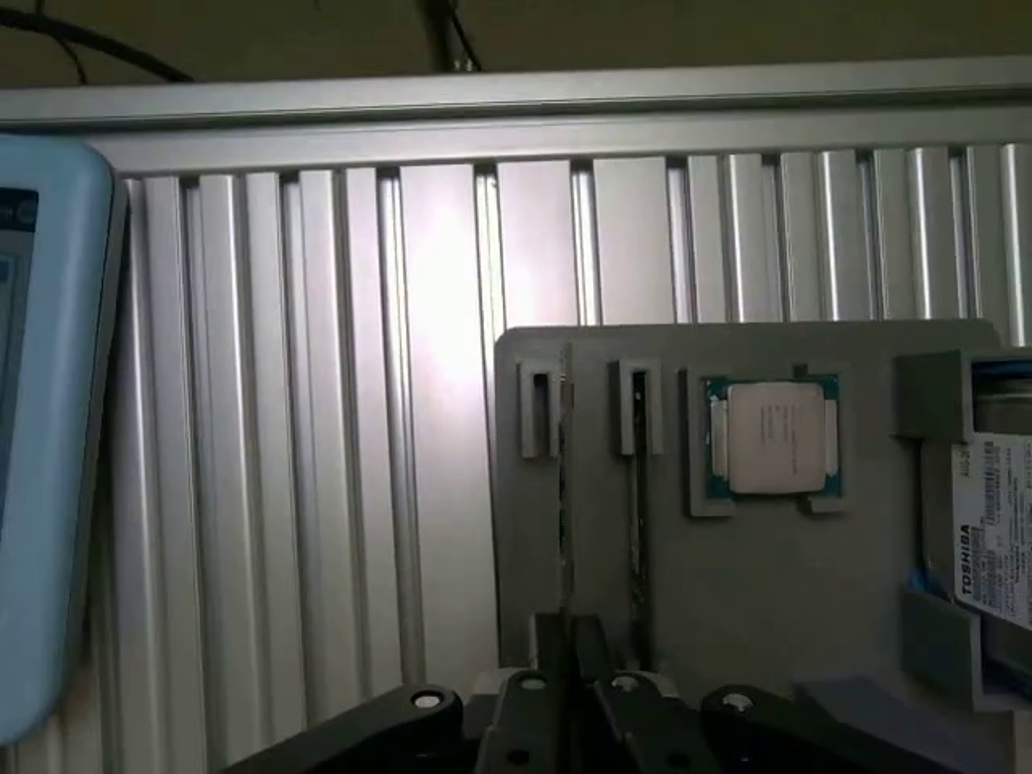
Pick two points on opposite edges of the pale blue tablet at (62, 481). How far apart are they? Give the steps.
Actual size ≈ 19.3 cm
Opposite edges: (62, 141), (62, 689)
Size in pixels = 689 − 141 = 548 px
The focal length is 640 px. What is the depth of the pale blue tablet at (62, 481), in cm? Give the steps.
Depth = focal length × actual size ÷ size in pixels = 640 × 19.3 ÷ 548 = 22.5 cm
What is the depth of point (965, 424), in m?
0.218
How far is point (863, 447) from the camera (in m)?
0.255
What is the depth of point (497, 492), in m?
0.257
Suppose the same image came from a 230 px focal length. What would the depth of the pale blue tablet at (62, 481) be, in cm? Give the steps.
Depth = focal length × actual size ÷ size in pixels = 230 × 19.3 ÷ 548 = 8.1 cm
